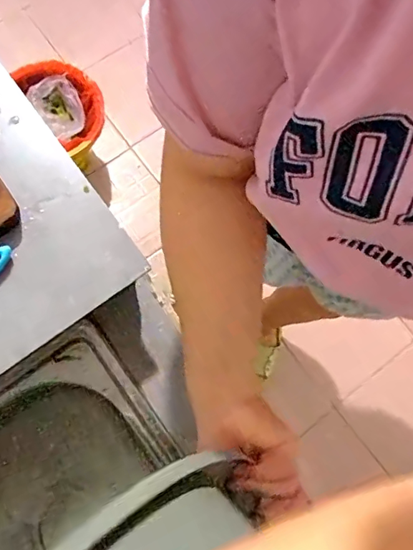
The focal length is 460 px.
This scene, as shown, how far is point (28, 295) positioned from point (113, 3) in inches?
41.97

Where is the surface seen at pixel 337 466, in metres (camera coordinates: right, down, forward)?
(0.290, 0.445, 1.202)

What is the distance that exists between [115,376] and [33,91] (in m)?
0.688

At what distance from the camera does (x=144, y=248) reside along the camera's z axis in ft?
4.028

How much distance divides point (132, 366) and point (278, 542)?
366 millimetres

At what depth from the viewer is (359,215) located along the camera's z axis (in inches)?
9.98

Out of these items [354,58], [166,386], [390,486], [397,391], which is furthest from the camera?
[397,391]

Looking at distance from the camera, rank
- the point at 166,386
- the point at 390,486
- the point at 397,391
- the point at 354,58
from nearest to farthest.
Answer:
the point at 354,58, the point at 390,486, the point at 166,386, the point at 397,391

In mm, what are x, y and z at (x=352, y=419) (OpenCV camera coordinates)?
(337, 346, 1248)

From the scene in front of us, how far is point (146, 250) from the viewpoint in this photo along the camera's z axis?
4.012 ft

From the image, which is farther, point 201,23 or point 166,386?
point 166,386

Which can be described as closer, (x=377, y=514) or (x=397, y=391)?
(x=377, y=514)

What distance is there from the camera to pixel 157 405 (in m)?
0.550

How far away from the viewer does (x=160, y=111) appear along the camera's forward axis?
0.943 feet

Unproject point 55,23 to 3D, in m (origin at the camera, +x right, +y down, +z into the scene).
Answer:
(-0.416, -0.693, 1.160)

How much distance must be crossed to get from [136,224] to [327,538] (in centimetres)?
108.1

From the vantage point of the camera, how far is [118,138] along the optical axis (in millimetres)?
1236

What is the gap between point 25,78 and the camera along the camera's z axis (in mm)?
963

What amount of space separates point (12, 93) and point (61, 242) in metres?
0.175

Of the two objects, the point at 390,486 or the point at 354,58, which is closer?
the point at 354,58

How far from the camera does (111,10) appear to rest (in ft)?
3.899

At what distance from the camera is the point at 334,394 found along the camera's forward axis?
1.272 m

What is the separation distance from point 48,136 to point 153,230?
777mm
